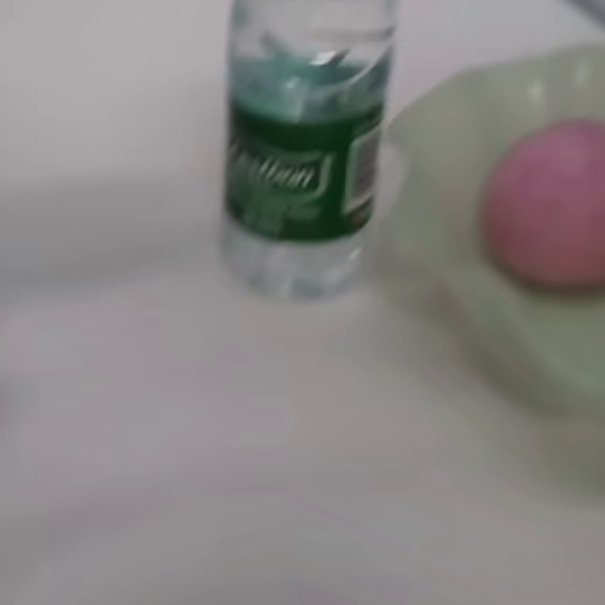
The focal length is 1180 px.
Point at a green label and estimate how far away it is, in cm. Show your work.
Location: (299, 178)
Endpoints: (227, 171), (375, 175)
Apparent span = sqrt((375 - 227)^2 + (175 - 171)^2) = 148 px
Real span ≈ 5.5 cm
Depth = focal length * real span / apparent span = 1180 * 5.5 / 148 = 43.9 cm
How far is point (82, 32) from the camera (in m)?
0.66
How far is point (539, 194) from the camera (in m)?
0.45
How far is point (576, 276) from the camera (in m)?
0.45
